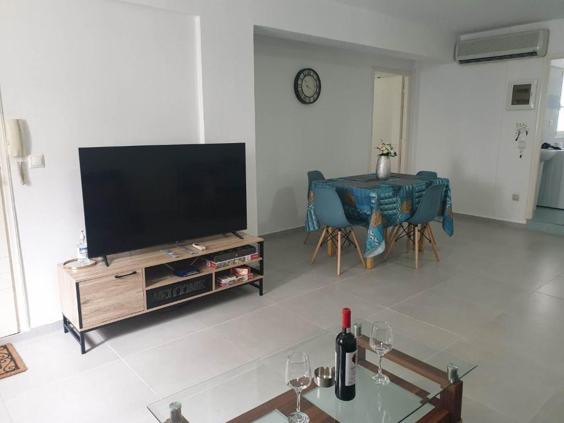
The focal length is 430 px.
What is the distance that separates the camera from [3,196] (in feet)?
9.49

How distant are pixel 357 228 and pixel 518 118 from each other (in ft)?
9.13

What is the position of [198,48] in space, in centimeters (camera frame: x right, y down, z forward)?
(-71, -138, 368)

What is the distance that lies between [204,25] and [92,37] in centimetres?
94

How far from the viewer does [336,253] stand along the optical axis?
508cm

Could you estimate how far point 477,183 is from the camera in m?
6.79

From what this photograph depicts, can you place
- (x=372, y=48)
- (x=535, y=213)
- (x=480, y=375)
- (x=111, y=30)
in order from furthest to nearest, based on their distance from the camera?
(x=535, y=213)
(x=372, y=48)
(x=111, y=30)
(x=480, y=375)

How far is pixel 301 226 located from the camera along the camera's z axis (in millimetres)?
6121

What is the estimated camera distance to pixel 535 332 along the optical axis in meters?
3.17

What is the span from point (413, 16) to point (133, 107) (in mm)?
3876

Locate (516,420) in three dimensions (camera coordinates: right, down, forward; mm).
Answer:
(1201, 1071, 2227)

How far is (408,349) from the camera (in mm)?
2297

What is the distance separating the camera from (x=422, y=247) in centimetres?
514

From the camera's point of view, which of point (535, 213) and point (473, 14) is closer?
point (473, 14)

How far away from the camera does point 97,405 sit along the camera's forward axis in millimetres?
2369

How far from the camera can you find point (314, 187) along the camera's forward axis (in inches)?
176

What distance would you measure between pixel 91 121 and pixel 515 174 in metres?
5.77

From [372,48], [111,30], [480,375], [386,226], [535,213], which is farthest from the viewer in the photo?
[535,213]

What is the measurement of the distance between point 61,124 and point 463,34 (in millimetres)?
5946

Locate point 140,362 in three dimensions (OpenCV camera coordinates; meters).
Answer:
(-0.91, 0.97, 2.78)

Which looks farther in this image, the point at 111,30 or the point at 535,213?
the point at 535,213

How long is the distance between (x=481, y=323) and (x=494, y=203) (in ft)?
12.7

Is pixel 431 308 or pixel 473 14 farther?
pixel 473 14
